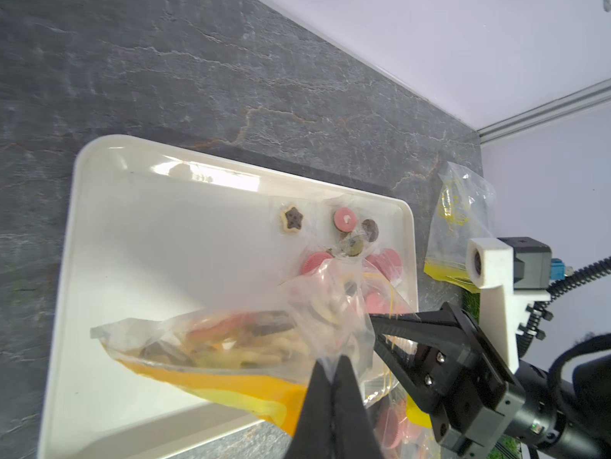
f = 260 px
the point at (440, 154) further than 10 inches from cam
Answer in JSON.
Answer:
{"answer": true}
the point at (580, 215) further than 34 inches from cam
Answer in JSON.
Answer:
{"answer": false}
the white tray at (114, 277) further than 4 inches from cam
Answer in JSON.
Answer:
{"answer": true}
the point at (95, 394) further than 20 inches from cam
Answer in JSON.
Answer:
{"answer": false}
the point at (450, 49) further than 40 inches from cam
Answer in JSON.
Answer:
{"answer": false}
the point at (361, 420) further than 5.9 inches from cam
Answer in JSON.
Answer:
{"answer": false}
